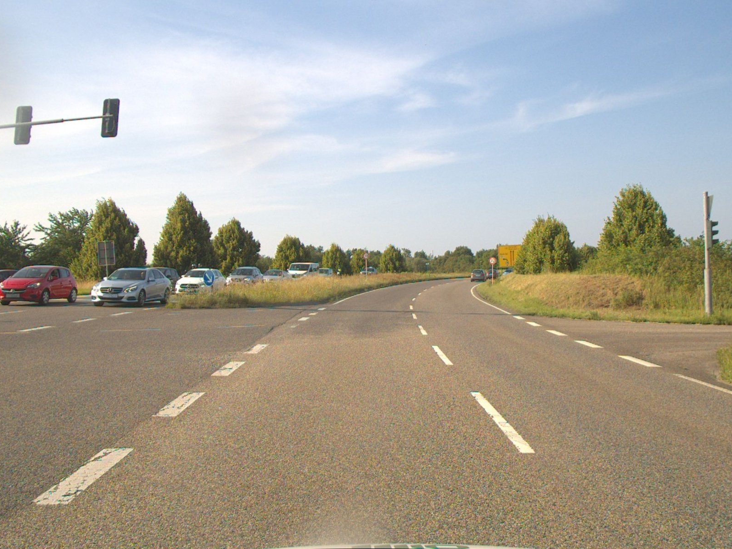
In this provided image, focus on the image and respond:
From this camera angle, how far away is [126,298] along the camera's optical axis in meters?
27.8

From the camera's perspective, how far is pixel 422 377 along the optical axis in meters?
10.7

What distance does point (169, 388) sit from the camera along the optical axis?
9.40 meters

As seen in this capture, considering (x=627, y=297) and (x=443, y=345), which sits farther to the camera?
(x=627, y=297)

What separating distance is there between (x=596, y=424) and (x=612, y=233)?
40.2m

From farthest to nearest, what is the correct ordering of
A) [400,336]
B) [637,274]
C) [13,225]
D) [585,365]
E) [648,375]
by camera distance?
[13,225] > [637,274] > [400,336] > [585,365] > [648,375]

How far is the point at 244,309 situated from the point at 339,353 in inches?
561

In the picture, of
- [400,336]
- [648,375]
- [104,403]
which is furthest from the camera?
[400,336]

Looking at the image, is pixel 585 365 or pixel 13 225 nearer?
pixel 585 365

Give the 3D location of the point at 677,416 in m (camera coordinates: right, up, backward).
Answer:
(3.46, -1.50, -8.18)

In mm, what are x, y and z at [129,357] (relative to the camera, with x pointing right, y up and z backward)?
(-4046, -1350, -12676)

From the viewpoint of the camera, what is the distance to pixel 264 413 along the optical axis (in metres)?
7.87

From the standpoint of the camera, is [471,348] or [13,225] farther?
[13,225]

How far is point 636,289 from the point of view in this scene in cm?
3012

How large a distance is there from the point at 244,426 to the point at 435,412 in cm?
213

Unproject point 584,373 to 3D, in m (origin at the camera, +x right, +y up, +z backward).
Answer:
(3.42, -1.47, -11.55)

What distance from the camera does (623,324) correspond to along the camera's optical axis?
22359 millimetres

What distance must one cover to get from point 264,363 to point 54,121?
1993 centimetres

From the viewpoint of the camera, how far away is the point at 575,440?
6803mm

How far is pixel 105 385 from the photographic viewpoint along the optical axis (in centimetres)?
967

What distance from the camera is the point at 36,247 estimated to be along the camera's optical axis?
77.8 metres

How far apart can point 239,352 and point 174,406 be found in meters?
5.48

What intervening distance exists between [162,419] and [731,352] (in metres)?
9.70
